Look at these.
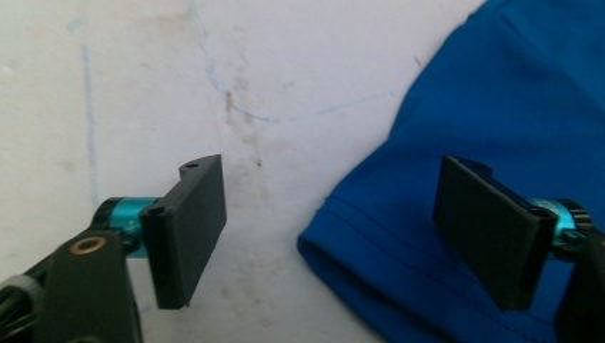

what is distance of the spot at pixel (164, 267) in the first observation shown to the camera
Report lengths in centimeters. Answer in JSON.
{"value_cm": 6.5}
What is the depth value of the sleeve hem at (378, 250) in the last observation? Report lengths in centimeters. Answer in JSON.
{"value_cm": 10.1}
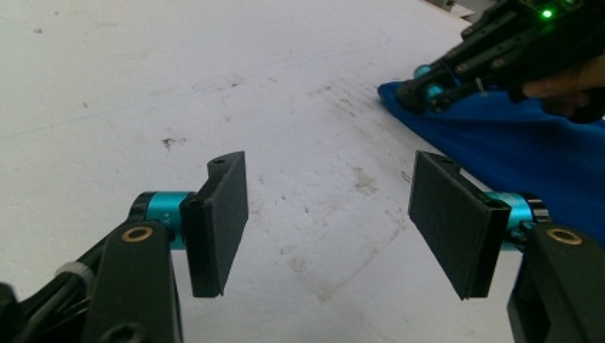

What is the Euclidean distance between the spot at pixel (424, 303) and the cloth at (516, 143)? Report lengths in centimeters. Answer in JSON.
{"value_cm": 17.5}
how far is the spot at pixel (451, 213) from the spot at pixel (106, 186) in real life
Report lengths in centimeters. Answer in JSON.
{"value_cm": 15.0}
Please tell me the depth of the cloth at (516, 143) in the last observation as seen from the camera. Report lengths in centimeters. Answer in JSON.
{"value_cm": 24.5}
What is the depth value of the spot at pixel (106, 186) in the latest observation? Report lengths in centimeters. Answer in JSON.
{"value_cm": 14.9}
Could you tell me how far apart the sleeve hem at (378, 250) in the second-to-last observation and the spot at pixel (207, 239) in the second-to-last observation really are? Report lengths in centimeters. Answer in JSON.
{"value_cm": 5.4}
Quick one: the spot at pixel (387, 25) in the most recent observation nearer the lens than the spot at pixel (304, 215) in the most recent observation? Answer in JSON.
{"value": false}
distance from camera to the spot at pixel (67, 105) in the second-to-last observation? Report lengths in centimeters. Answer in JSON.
{"value_cm": 13.1}
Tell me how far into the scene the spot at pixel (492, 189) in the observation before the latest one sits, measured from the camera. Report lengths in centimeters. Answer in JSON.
{"value_cm": 7.1}
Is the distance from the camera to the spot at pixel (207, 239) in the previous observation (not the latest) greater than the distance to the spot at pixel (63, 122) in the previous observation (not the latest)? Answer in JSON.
{"value": false}
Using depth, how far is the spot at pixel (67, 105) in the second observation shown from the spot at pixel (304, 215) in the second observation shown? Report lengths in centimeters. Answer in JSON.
{"value_cm": 15.3}
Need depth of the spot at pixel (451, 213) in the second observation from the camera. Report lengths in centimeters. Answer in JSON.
{"value_cm": 8.6}
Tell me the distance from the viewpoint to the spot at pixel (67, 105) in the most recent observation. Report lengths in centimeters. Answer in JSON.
{"value_cm": 18.1}
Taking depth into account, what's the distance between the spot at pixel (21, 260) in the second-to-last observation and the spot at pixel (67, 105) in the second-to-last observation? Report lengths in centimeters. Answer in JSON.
{"value_cm": 6.5}
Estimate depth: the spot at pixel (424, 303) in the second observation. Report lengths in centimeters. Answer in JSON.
{"value_cm": 14.1}
